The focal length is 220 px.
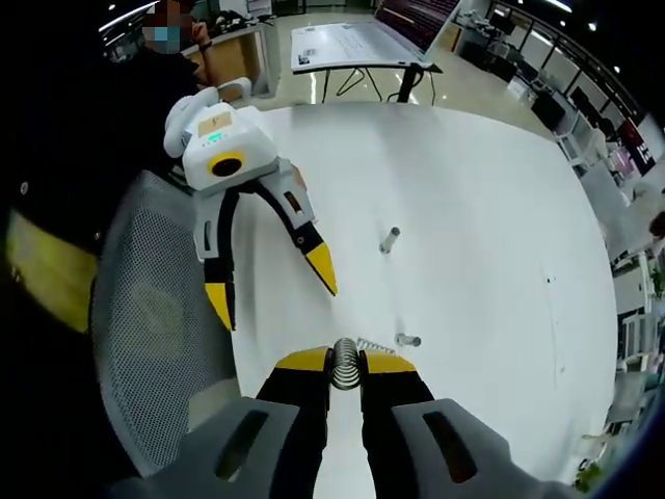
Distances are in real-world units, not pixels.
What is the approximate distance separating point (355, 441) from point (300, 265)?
261 mm

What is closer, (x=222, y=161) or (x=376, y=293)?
(x=222, y=161)

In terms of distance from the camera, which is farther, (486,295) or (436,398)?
(486,295)

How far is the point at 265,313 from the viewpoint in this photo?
0.27 meters

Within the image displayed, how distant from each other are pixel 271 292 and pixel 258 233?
0.09 m

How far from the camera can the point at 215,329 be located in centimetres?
26.6

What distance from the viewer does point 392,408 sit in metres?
0.06

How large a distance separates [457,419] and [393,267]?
26.0cm

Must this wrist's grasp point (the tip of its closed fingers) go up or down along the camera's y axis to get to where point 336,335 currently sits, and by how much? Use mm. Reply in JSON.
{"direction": "down", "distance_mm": 43}

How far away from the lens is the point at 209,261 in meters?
0.17

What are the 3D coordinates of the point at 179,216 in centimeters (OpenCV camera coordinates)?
(-21.4, -4.8, 23.1)

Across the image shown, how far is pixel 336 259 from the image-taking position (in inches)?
11.80

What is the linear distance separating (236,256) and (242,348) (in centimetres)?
13.2

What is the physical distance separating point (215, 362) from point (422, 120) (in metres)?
0.61

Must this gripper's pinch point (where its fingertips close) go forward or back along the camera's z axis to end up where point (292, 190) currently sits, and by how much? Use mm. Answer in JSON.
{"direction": "forward", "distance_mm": 62}

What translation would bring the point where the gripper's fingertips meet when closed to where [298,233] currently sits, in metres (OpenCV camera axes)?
(-0.041, -0.079, 0.063)

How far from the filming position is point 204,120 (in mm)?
111

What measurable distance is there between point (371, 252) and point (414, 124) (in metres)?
0.33

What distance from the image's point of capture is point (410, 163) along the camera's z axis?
0.36m

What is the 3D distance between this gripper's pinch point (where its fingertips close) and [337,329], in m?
0.15

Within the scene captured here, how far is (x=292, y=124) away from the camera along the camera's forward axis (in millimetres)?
391

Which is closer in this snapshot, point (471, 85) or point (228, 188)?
point (228, 188)

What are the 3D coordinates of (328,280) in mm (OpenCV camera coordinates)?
(-11, 24, 196)

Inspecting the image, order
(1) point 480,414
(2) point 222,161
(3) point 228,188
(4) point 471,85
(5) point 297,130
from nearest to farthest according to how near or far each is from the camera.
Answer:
(2) point 222,161
(3) point 228,188
(1) point 480,414
(5) point 297,130
(4) point 471,85

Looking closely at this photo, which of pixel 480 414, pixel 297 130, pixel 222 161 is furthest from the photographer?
pixel 297 130

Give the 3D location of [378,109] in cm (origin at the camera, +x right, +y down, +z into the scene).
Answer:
(8.5, -32.7, 41.9)

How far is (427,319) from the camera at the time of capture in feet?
0.91
